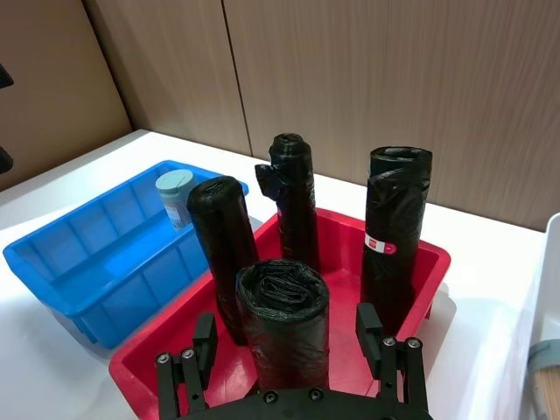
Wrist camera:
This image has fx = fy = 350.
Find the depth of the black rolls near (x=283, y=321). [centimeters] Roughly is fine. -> Approx. 15 cm.
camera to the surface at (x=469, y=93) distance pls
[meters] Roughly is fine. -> Approx. 0.37 m.
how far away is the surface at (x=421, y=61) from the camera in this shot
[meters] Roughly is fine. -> Approx. 0.39 m.
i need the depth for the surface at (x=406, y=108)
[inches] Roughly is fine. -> Approx. 17 in.
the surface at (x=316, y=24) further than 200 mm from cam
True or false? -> True.
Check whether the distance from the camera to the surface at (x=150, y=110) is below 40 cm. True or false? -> False.
